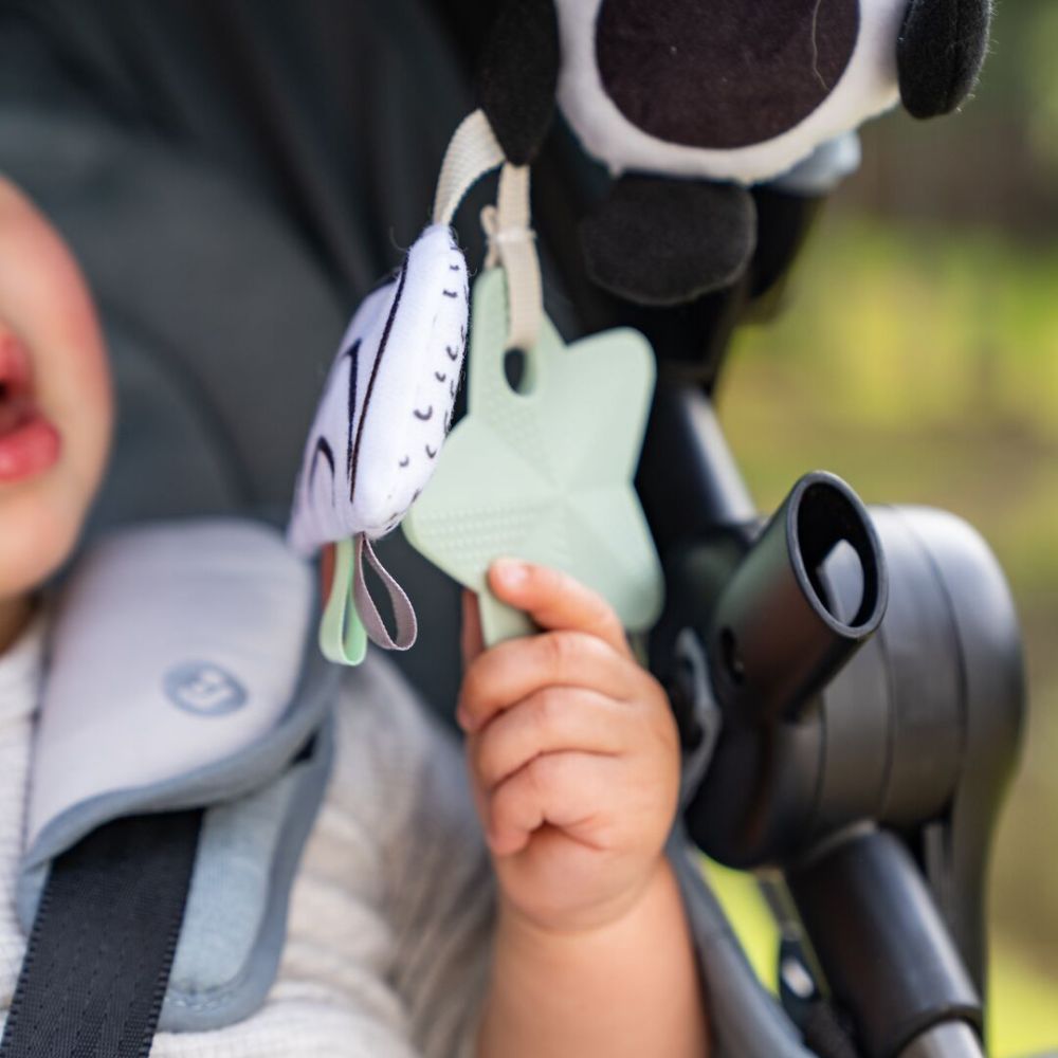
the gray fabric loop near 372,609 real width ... 1.0 centimeters
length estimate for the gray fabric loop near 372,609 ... 2.4 centimeters
